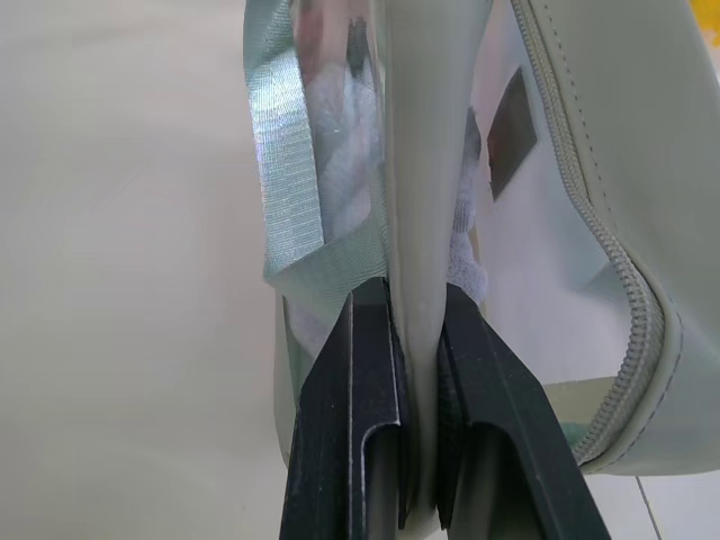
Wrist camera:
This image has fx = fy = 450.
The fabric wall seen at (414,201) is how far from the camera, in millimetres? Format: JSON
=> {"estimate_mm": 66}
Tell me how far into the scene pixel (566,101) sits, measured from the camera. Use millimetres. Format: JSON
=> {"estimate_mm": 95}
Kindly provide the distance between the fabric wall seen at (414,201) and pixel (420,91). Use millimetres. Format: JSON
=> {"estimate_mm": 16}
